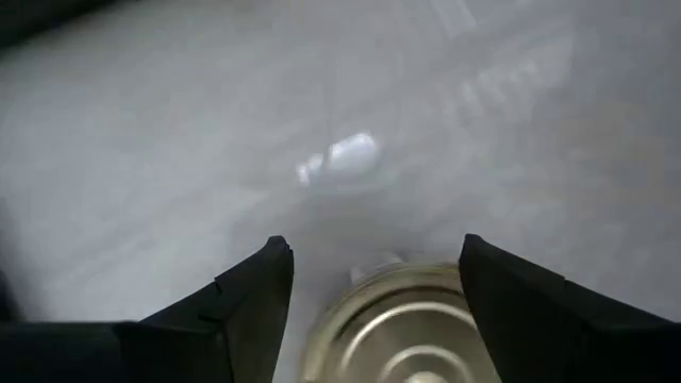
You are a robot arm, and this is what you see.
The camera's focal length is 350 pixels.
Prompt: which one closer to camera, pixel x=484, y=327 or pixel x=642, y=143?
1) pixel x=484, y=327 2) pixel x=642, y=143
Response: 1) pixel x=484, y=327

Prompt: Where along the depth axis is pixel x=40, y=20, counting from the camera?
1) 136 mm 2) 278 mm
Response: 1) 136 mm

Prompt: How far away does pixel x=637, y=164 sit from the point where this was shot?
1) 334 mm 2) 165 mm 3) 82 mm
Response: 2) 165 mm

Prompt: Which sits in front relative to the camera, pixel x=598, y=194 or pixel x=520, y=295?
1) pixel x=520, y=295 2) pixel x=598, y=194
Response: 1) pixel x=520, y=295

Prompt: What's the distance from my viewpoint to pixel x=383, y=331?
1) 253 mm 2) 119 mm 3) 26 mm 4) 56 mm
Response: 2) 119 mm

